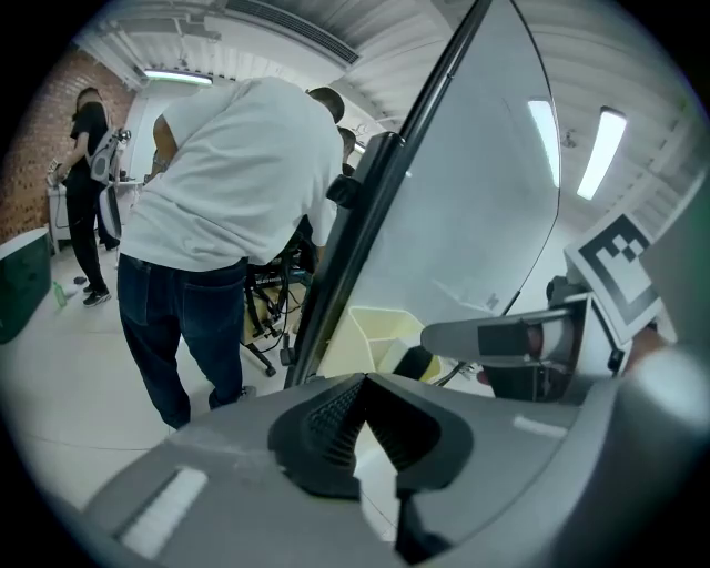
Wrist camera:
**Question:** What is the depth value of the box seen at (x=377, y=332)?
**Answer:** 24.9 cm

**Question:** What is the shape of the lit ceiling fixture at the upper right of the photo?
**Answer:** Long and rectangular

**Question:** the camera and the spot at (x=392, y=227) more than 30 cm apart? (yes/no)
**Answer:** no

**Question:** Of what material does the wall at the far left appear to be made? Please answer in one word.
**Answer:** Brick

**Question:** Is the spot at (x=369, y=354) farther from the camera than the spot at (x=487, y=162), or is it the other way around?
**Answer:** the spot at (x=487, y=162)

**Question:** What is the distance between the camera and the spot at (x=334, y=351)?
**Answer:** 20.8 cm

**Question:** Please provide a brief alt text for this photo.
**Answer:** Gripper's fisheye view of people in a workshop

